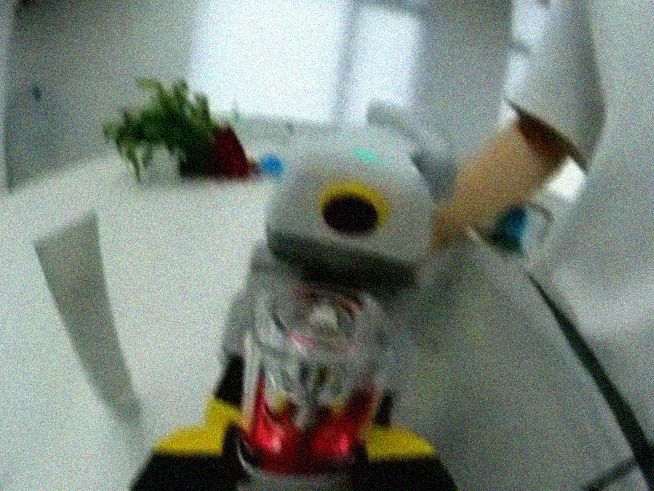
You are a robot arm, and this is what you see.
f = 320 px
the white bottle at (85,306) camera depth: 0.17 metres
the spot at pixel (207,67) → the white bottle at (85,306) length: 2.54 metres
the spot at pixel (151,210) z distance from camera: 0.71 metres
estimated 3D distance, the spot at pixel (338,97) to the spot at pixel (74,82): 2.43 metres
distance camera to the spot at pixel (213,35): 2.01 metres
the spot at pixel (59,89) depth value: 2.00 metres
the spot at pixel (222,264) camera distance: 0.52 metres
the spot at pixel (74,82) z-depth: 2.00 metres
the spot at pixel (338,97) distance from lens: 2.24 metres
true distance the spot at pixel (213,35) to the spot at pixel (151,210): 2.09 metres
